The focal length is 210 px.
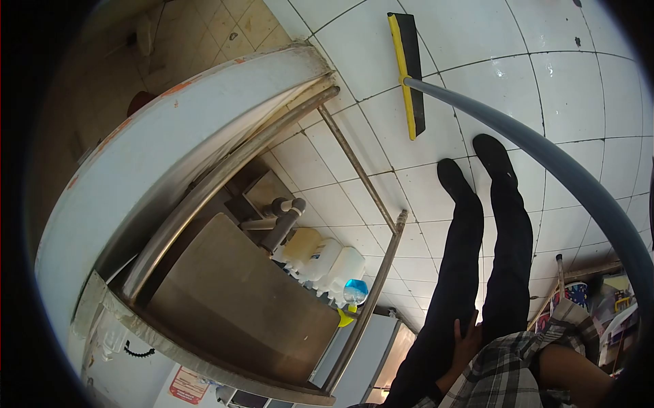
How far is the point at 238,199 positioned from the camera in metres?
1.309

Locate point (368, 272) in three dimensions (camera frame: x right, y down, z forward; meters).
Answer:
(0.160, 0.527, 1.508)

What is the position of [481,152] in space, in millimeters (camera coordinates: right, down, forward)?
(426, -160, 552)

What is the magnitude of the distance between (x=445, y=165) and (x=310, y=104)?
1.616ft

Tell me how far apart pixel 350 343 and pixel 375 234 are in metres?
0.680

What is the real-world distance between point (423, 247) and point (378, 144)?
0.604m

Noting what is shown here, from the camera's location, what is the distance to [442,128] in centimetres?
59.7

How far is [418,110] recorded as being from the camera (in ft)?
1.807

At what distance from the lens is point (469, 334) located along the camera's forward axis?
339 mm

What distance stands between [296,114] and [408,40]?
1.192ft

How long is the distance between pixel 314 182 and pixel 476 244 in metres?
0.791

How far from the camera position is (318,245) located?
1.359m

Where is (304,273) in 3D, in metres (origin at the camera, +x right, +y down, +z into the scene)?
(-0.288, 0.481, 1.339)

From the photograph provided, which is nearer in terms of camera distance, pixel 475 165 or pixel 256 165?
pixel 475 165

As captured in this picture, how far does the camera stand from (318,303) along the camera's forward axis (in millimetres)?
538

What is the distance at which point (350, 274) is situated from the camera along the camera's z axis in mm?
1304

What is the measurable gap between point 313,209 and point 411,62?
0.988 meters

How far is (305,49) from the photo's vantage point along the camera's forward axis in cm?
52.1

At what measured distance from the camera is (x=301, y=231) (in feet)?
4.746
